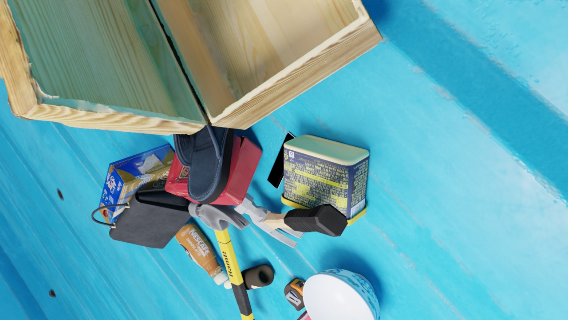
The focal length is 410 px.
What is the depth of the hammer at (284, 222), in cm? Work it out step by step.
Opposite edges: (234, 209), (347, 223)
True size across the line of sight ≈ 18.2 cm
Size in pixels = sqrt((347 - 234)^2 + (223 - 209)^2) = 114 px
Distance from the camera = focal length * true size / size in pixels = 410 * 18.2 / 114 = 65.5 cm
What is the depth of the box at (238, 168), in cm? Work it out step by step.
Opposite edges: (169, 170), (255, 170)
True size across the line of sight ≈ 16.4 cm
Size in pixels = 255 - 169 = 86 px
Distance from the camera = focal length * true size / size in pixels = 410 * 16.4 / 86 = 78.2 cm
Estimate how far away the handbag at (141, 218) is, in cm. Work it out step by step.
Opposite edges: (96, 209), (183, 226)
True size across the line of sight ≈ 20.4 cm
Size in pixels = sqrt((183 - 96)^2 + (226 - 209)^2) = 89 px
Distance from the camera = focal length * true size / size in pixels = 410 * 20.4 / 89 = 94.0 cm
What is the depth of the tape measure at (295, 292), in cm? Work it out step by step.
Opposite edges: (296, 277), (296, 310)
True size across the line of sight ≈ 6.6 cm
Size in pixels = 310 - 277 = 33 px
Distance from the camera = focal length * true size / size in pixels = 410 * 6.6 / 33 = 82.0 cm
